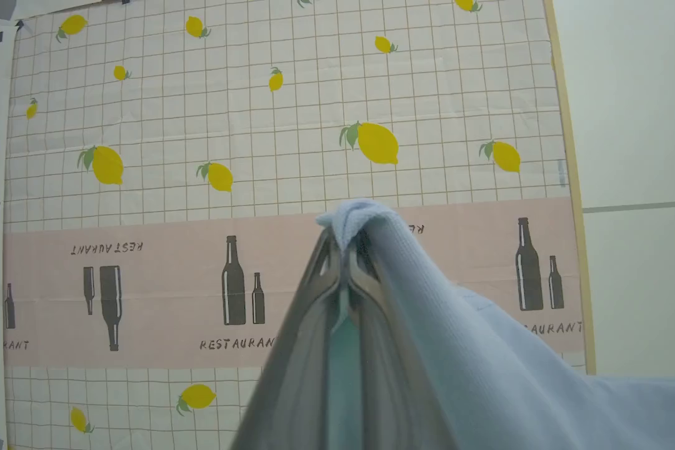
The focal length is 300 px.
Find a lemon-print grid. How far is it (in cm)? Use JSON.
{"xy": [462, 91], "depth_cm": 63.0}
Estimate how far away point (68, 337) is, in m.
0.633
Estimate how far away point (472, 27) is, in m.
0.641
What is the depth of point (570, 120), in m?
0.615
